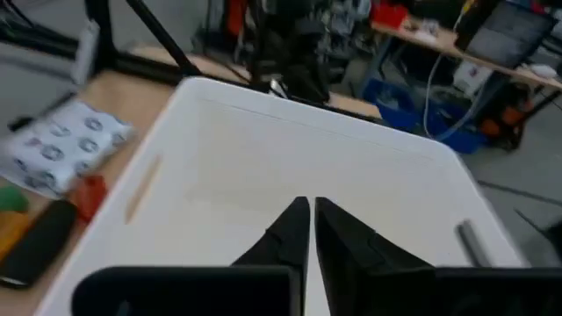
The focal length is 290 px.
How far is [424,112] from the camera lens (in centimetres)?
268.6

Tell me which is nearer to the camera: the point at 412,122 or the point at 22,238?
the point at 22,238

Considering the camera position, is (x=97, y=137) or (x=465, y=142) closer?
(x=97, y=137)

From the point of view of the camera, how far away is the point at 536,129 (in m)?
3.431

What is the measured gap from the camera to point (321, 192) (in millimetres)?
440

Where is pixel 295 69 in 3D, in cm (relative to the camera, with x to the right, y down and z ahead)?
(2.2, -15.0, 47.7)

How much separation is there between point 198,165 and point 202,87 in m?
0.122

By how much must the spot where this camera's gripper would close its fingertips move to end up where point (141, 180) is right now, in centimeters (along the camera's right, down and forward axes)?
(-13.0, 0.0, 13.2)

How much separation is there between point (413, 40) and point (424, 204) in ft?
6.906

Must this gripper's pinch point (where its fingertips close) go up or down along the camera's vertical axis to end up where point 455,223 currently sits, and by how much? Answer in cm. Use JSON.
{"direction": "down", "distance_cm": 6.1}

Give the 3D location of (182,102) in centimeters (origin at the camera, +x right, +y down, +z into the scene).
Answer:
(-11.0, -6.2, 31.1)

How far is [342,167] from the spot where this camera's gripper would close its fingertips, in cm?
30.8

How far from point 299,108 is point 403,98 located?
8.957 feet

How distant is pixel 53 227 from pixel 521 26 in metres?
2.713

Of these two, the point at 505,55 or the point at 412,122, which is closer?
the point at 505,55

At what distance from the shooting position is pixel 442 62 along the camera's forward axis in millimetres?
2696

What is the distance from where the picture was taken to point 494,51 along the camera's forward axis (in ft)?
6.851

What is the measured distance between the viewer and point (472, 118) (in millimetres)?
2770

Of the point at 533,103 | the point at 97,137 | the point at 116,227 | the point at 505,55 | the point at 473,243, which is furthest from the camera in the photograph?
the point at 533,103

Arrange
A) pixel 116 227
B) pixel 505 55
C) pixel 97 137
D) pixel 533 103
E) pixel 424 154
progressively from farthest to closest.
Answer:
pixel 533 103
pixel 505 55
pixel 97 137
pixel 424 154
pixel 116 227

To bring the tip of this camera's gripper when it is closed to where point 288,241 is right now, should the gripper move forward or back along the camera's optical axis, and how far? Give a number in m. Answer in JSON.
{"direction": "back", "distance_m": 0.041}

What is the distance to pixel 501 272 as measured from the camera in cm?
3.4

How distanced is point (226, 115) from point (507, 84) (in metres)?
3.125

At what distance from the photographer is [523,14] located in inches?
75.06

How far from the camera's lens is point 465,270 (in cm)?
3.5

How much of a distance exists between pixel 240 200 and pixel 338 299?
391 millimetres

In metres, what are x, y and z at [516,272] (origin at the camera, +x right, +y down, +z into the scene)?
(0.028, 0.014, 0.034)
